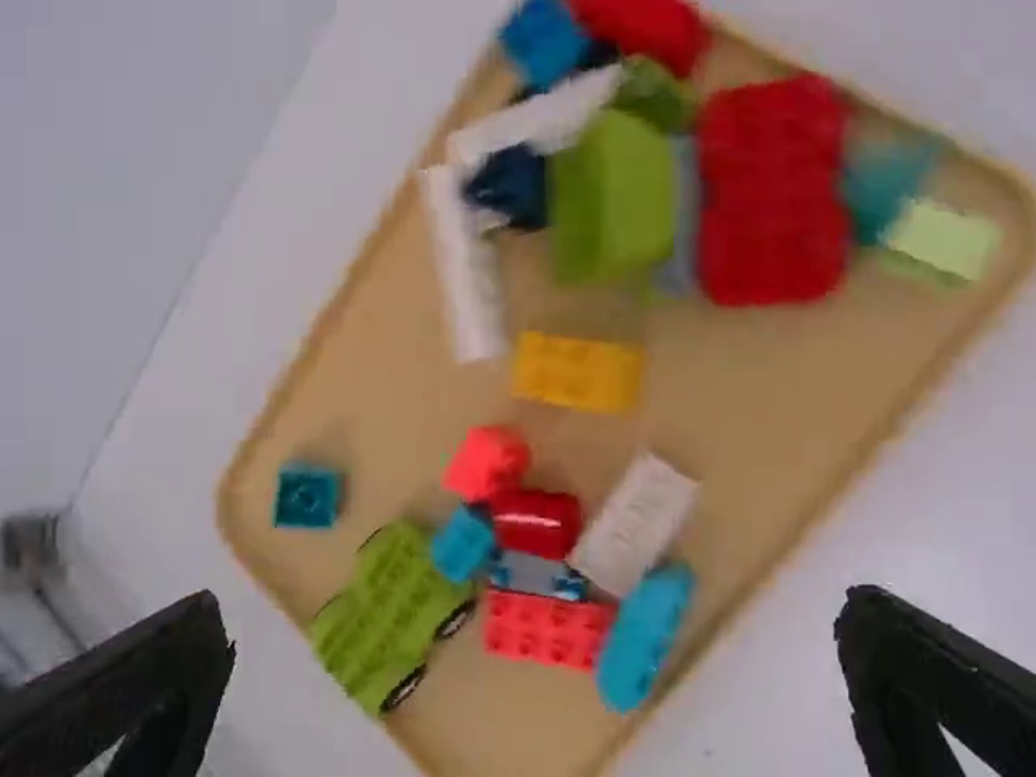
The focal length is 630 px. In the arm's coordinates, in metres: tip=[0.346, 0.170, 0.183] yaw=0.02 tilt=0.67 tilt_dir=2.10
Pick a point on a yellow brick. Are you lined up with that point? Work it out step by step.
Yellow brick: at (578, 369)
Where the gripper would land if lowered vertically: (698, 518)
Gap right in the picture ~ -0.049 m
Gap up in the picture ~ 0.067 m
Picture right, in the arm's axes = (cos(yaw), sin(yaw)) = (cos(0.02), sin(0.02)) = (1.000, 0.020)
Picture up, in the arm's axes = (-sin(yaw), cos(yaw)) = (-0.020, 1.000)
Move = gap right * picture right + gap up * picture up = -0.049 * (1.000, 0.020) + 0.067 * (-0.020, 1.000) = (-0.050, 0.066) m
Goal = tip + move = (0.346, 0.170) + (-0.050, 0.066) = (0.296, 0.236) m
Distance to move = sqrt((-0.050)**2 + 0.066**2) = 0.083 m
Lined up (within 0.02 m)? 0.083 >= 0.02, so no
